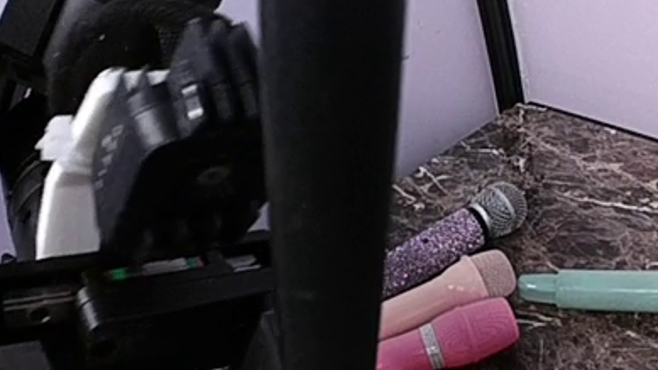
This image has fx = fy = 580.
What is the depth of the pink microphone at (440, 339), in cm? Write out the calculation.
Actual size ~ 3.7 cm
Edges: (434, 320), (450, 367)
Size in the image = sqrt((450 - 434)**2 + (367 - 320)**2) = 50 px
Distance from the camera = focal length * actual size / size in the image = 580 * 3.7 / 50 = 42.9 cm
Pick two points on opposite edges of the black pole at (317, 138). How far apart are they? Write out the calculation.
Actual size ~ 1.1 cm
Edges: (266, 138), (394, 138)
Size in the image = 394 - 266 = 128 px
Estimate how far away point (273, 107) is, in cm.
5.0
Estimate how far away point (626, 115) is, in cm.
64.0
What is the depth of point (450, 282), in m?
0.452
